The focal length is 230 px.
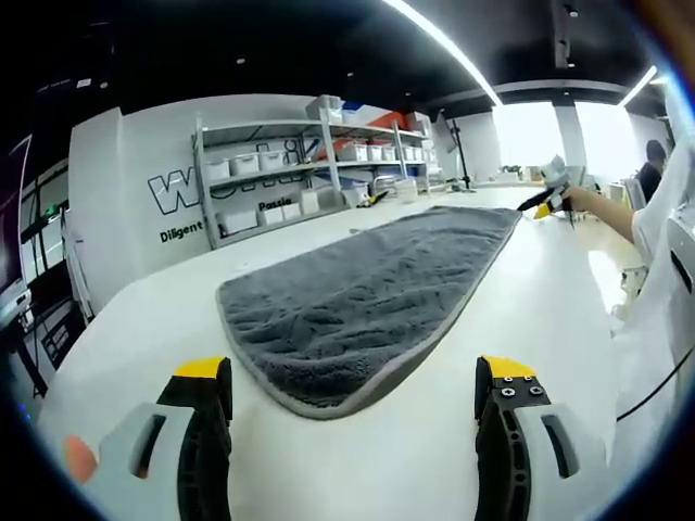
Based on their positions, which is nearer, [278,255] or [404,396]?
[404,396]

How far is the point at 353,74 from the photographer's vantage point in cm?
276.0

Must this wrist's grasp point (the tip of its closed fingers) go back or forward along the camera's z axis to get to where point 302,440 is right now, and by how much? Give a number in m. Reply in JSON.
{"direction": "back", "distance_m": 0.036}

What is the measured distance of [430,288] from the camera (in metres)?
0.213

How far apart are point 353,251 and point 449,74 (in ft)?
16.252

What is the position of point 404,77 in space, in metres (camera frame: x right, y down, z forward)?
(0.972, -3.325, 3.147)

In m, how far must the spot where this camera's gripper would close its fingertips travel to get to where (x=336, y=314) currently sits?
0.067

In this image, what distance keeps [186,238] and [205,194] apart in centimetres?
74.7

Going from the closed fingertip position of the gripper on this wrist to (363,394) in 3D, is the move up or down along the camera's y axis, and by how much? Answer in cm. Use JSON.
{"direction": "down", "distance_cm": 2.3}

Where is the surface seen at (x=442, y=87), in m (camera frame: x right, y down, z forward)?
(2.002, -3.778, 3.700)

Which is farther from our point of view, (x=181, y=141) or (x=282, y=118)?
(x=282, y=118)

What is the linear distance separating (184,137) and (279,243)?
252.6cm

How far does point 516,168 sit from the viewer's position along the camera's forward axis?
9.499 ft

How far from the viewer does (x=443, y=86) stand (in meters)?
3.649

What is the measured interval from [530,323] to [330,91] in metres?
4.127

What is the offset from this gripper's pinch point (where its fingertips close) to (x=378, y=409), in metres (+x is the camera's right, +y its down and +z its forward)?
(0.017, 0.030, -0.021)

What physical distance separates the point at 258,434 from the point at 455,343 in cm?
13.8

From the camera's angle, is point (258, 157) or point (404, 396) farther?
point (258, 157)

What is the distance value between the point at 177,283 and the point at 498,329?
638 mm

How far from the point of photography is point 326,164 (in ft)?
8.341

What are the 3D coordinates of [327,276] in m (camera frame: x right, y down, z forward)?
(-0.032, 0.022, 0.306)

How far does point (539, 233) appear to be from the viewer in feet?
1.037

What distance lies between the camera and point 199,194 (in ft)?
6.945

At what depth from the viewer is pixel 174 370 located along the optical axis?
14.4 cm

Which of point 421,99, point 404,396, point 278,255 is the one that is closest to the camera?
point 404,396

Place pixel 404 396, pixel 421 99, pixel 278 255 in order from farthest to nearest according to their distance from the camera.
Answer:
pixel 421 99 → pixel 278 255 → pixel 404 396

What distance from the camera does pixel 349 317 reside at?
0.189 metres
